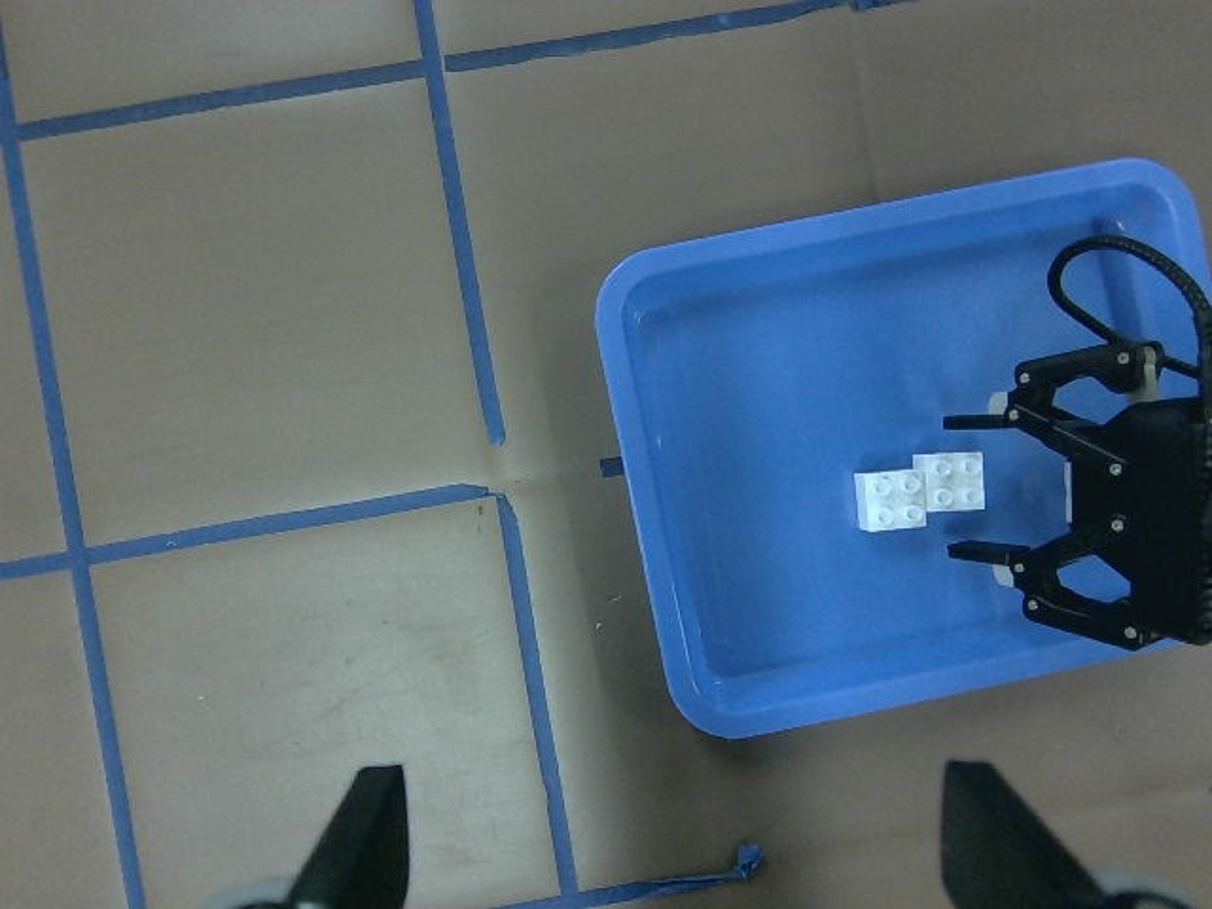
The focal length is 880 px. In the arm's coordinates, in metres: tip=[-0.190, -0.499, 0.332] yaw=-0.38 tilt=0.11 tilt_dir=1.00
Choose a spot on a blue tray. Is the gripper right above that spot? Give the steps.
Blue tray: pixel (784, 358)
Where the gripper would land: (620, 561)
Offset right in the picture ≈ 0.094 m
Offset up in the picture ≈ 0.114 m
Picture right, in the arm's axes = (cos(yaw), sin(yaw)) = (cos(-0.38), sin(-0.38)) = (0.929, -0.371)
Picture up, in the arm's axes = (-sin(yaw), cos(yaw)) = (0.371, 0.929)
Move = offset right · picture right + offset up · picture up = 0.094 · (0.929, -0.371) + 0.114 · (0.371, 0.929) = (0.130, 0.071) m
Target = tip + move = (-0.190, -0.499) + (0.130, 0.071) = (-0.060, -0.428) m
Length of the move = √(0.130² + 0.071²) = 0.148 m
Lined up (within 0.02 m)? 0.148 ≥ 0.02, so no
